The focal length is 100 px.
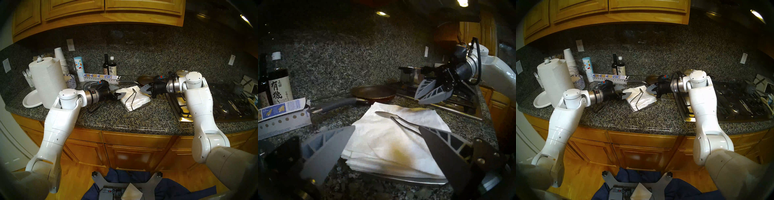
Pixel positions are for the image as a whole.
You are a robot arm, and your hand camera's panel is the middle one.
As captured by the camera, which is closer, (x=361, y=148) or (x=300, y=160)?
(x=300, y=160)

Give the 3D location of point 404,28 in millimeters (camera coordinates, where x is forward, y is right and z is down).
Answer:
(680, 135, -538)

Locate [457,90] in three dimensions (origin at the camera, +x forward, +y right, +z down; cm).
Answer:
(21.0, 16.2, -2.2)

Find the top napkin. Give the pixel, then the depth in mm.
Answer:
[383, 139], 153 mm

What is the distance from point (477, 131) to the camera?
24.1 centimetres

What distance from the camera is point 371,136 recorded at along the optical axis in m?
0.157

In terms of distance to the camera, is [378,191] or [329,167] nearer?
[329,167]

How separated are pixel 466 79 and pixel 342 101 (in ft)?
1.091

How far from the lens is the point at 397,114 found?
0.234 meters

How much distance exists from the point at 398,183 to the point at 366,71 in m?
0.530

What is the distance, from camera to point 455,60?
19.4cm

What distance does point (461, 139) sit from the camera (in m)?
0.066

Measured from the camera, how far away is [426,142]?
0.308 ft

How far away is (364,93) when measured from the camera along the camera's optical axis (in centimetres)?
45.5

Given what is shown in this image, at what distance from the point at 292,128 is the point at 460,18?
55.69 inches

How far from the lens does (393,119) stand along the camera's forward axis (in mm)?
213

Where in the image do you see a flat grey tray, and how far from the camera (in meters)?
(411, 180), 0.123 meters

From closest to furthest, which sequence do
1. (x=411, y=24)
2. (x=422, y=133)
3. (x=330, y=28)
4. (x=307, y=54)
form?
(x=422, y=133)
(x=307, y=54)
(x=330, y=28)
(x=411, y=24)

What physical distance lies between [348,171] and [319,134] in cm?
11.3
